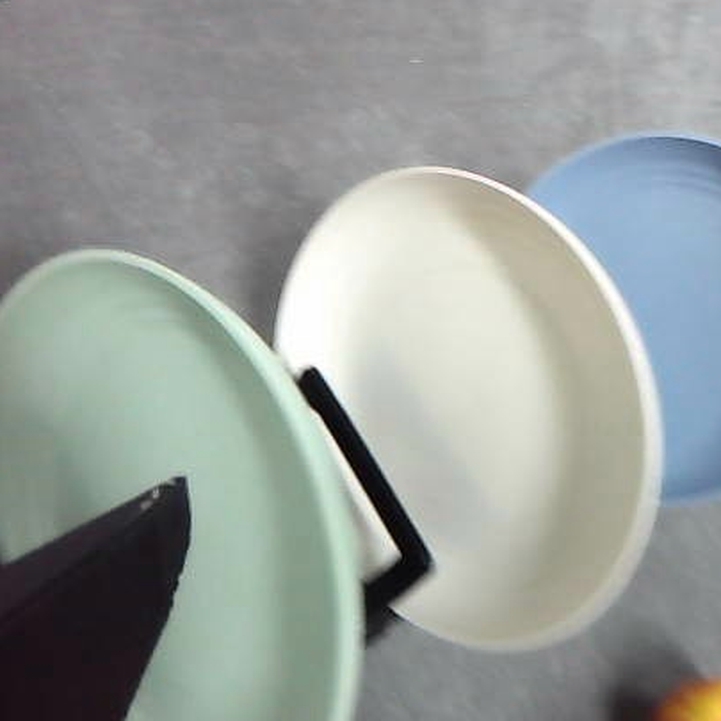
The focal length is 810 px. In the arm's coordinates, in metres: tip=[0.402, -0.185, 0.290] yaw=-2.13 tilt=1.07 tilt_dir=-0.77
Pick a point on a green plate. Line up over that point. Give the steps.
Green plate: at (118, 381)
Spot straight below the gripper: (308, 696)
Error right in the image ≈ -0.074 m
Error up in the image ≈ 0.103 m
Image right, in the arm's axes = (cos(yaw), sin(yaw)) = (cos(-2.13), sin(-2.13)) = (-0.531, -0.848)
Image up, in the arm's axes = (-sin(yaw), cos(yaw)) = (0.848, -0.531)
Move = error right · image right + error up · image up = -0.074 · (-0.531, -0.848) + 0.103 · (0.848, -0.531) = (0.127, 0.008) m
Target = tip + move = (0.402, -0.185) + (0.127, 0.008) = (0.529, -0.177) m
Distance to move = √(0.127² + 0.008²) = 0.127 m
Lined up already (within 0.02 m)? 0.127 ≥ 0.02, so no
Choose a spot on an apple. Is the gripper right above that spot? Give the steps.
Apple: at (714, 720)
Spot straight below the gripper: (308, 696)
Error right in the image ≈ 0.198 m
Error up in the image ≈ 0.028 m, ignoring height (the point only appears below the landing spot because of the viewpoint)
Image right, in the arm's axes = (cos(yaw), sin(yaw)) = (cos(-2.13), sin(-2.13)) = (-0.531, -0.848)
Image up, in the arm's axes = (-sin(yaw), cos(yaw)) = (0.848, -0.531)
Move = error right · image right + error up · image up = 0.198 · (-0.531, -0.848) + 0.028 · (0.848, -0.531) = (-0.081, -0.183) m
Target = tip + move = (0.402, -0.185) + (-0.081, -0.183) = (0.321, -0.368) m
Distance to move = √((-0.081)² + (-0.183)²) = 0.200 m
Lined up (within 0.02 m)? 0.200 ≥ 0.02, so no
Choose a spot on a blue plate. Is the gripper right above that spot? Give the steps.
Blue plate: at (720, 260)
Spot straight below the gripper: (308, 696)
Error right in the image ≈ 0.198 m
Error up in the image ≈ 0.241 m
Image right, in the arm's axes = (cos(yaw), sin(yaw)) = (cos(-2.13), sin(-2.13)) = (-0.531, -0.848)
Image up, in the arm's axes = (-sin(yaw), cos(yaw)) = (0.848, -0.531)
Move = error right · image right + error up · image up = 0.198 · (-0.531, -0.848) + 0.241 · (0.848, -0.531) = (0.099, -0.296) m
Target = tip + move = (0.402, -0.185) + (0.099, -0.296) = (0.501, -0.481) m
Distance to move = √(0.099² + (-0.296)²) = 0.312 m
Lined up (within 0.02 m)? 0.312 ≥ 0.02, so no
